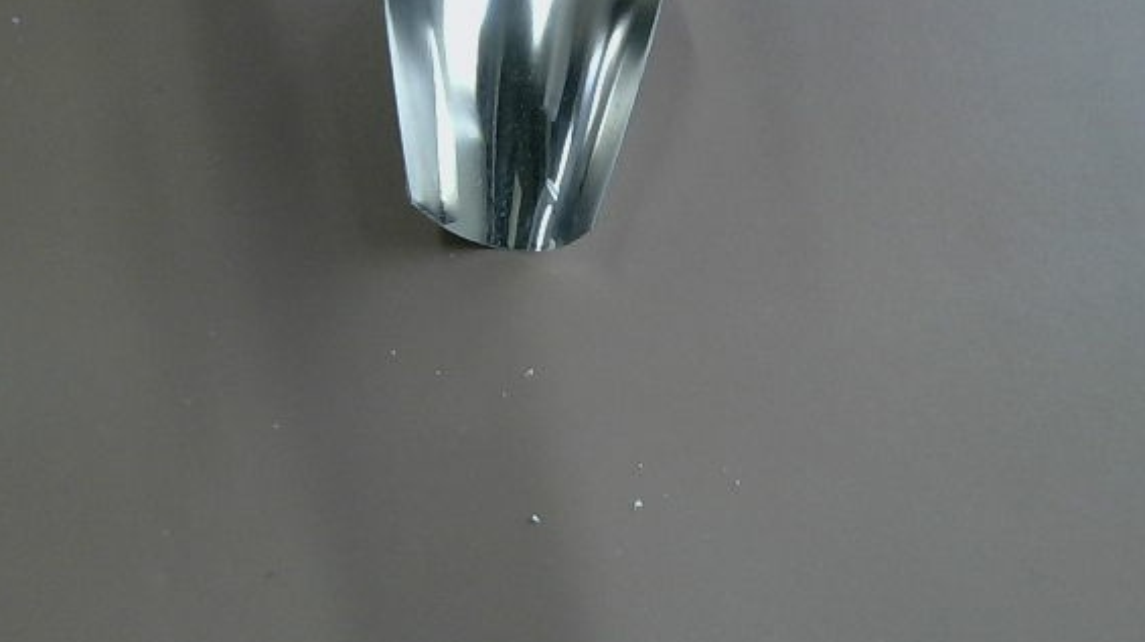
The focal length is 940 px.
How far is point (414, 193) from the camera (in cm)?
33.3
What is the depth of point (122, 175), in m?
0.365
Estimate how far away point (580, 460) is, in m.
0.353
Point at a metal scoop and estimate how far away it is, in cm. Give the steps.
Pixel: (521, 23)
Opposite edges: (386, 24), (657, 24)
Size in pixels = 657 - 386 = 271 px
Actual size ~ 9.3 cm
Distance from the camera = focal length * actual size / size in pixels = 940 * 9.3 / 271 = 32.3 cm
